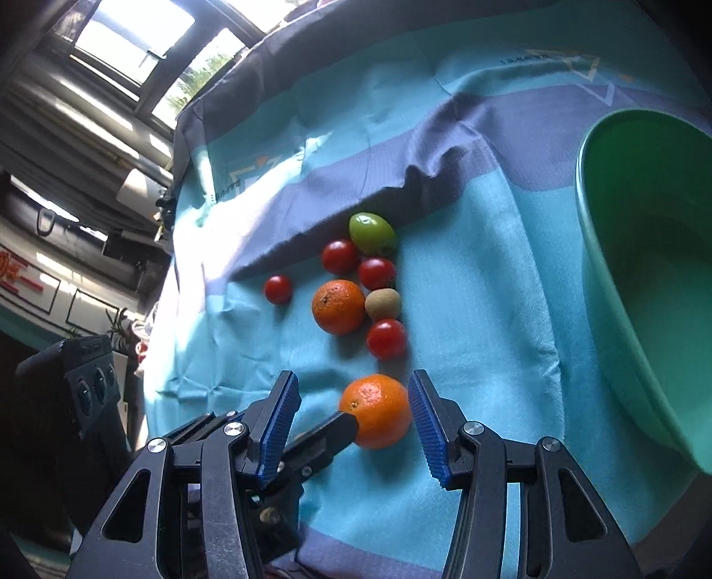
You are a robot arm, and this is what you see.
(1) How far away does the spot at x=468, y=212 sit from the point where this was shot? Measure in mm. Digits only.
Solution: 178
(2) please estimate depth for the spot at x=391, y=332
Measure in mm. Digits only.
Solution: 179
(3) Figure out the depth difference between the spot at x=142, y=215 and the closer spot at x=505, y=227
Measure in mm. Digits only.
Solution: 775
